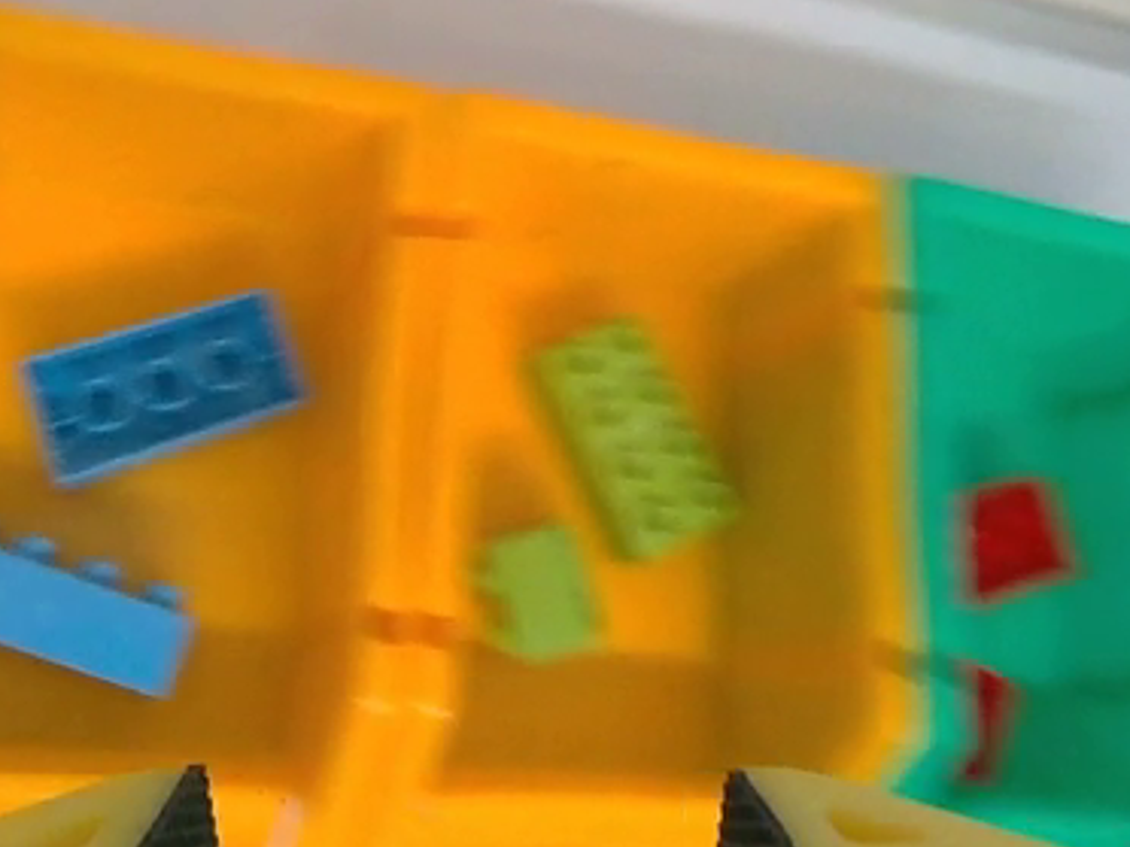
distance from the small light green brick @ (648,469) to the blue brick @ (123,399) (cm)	14.0
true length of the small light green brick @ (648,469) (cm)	6.3
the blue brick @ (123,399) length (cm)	6.2
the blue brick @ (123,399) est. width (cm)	3.1
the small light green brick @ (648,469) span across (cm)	3.4
